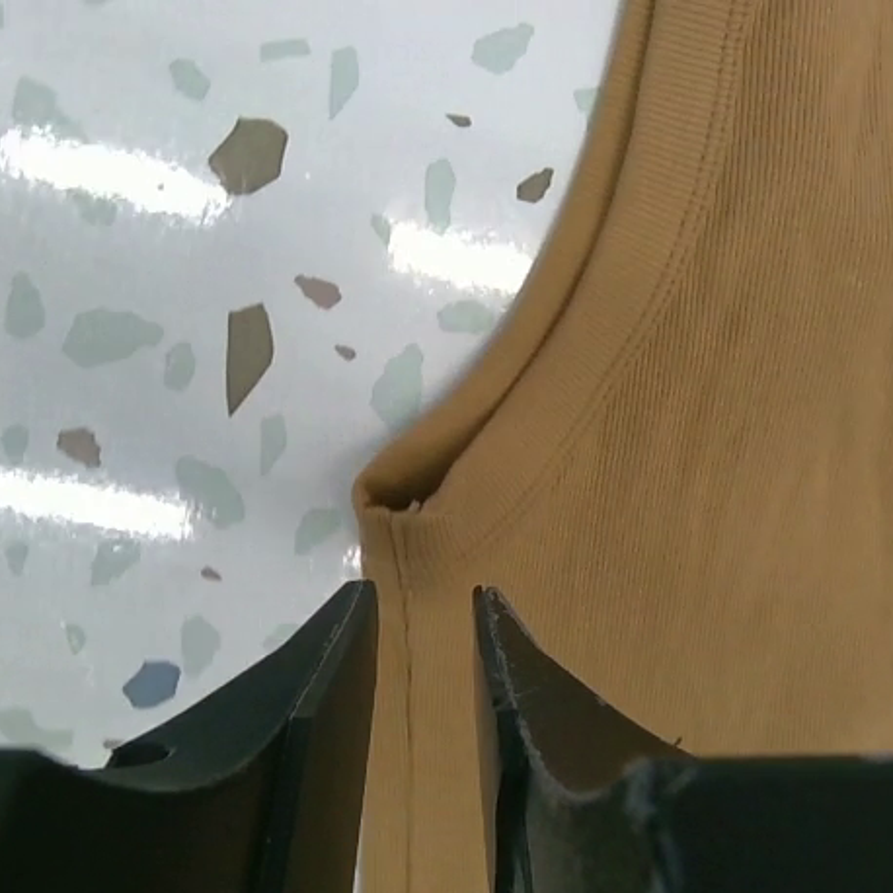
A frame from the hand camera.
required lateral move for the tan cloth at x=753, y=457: right
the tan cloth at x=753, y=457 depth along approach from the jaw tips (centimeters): 6
